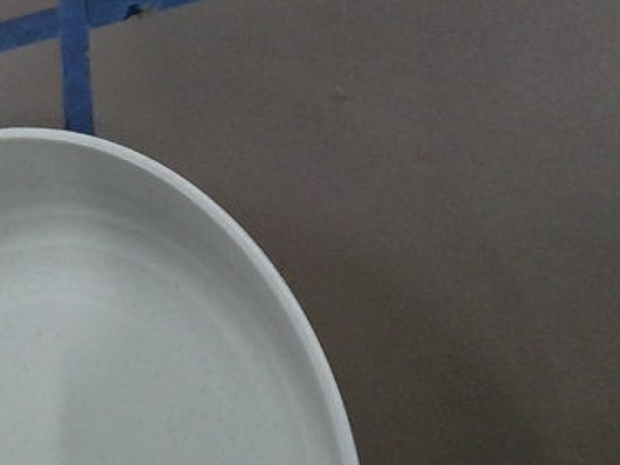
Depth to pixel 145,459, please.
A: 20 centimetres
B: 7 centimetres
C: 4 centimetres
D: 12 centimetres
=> A
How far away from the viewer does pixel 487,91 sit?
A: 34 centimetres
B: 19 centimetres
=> B
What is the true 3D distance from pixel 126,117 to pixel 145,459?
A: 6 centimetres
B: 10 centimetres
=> B
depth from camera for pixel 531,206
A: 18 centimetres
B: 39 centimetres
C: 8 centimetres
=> A
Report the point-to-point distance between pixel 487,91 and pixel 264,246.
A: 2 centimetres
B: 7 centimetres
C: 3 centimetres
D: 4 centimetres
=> B
